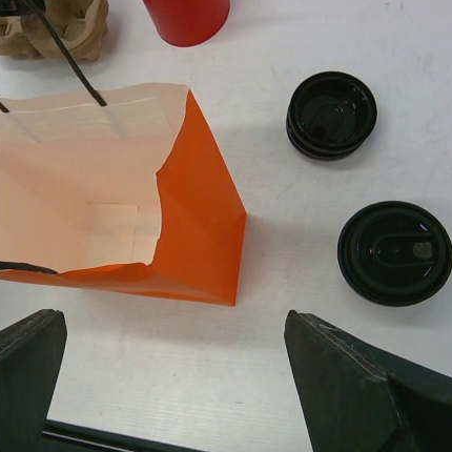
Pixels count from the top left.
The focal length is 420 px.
If this photo were cut into a left photo and a right photo, which one, right or left, would the orange bag at <116, 197> mostly fit into?
left
If someone accidentally deleted half the image and the lid at <395, 250> survived, which half went, left or right?
left
If you had to point to where the lid at <395, 250> isn't, would you point right or left of centre?
left
